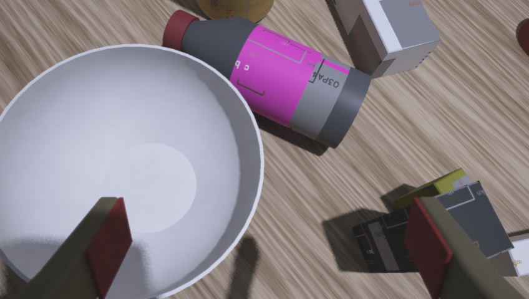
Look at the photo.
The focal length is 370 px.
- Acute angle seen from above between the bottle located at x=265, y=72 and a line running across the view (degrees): 25 degrees
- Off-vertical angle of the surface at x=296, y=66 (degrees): 83 degrees
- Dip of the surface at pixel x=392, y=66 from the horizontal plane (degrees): 90 degrees
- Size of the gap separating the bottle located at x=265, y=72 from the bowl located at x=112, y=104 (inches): 0.3 inches
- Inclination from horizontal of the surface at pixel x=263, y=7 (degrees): 90 degrees
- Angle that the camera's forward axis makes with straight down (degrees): 20 degrees
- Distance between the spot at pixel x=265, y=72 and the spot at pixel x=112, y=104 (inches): 4.1 inches
